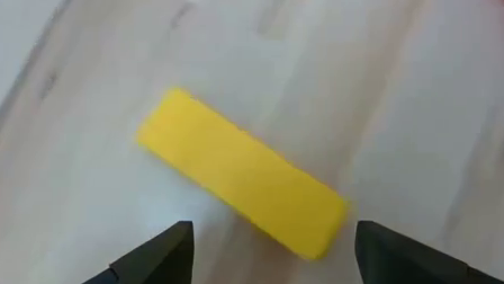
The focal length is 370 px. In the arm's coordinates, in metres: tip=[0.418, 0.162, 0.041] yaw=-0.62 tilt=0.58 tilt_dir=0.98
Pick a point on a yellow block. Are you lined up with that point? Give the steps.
Yellow block: pixel (243, 187)
Where the gripper would land: (272, 243)
Offset right in the picture ≈ -0.009 m
Offset up in the picture ≈ 0.018 m
Picture right, in the arm's axes = (cos(yaw), sin(yaw)) = (cos(-0.62), sin(-0.62)) = (0.814, -0.581)
Picture up, in the arm's axes = (-sin(yaw), cos(yaw)) = (0.581, 0.814)
Move = offset right * picture right + offset up * picture up = -0.009 * (0.814, -0.581) + 0.018 * (0.581, 0.814) = (0.003, 0.020) m
New position = tip + move = (0.418, 0.162) + (0.003, 0.020) = (0.421, 0.182) m
Length of the move = sqrt(0.003^2 + 0.020^2) = 0.02022 m
Lined up (within 0.02 m)? 0.02022 >= 0.02, so no
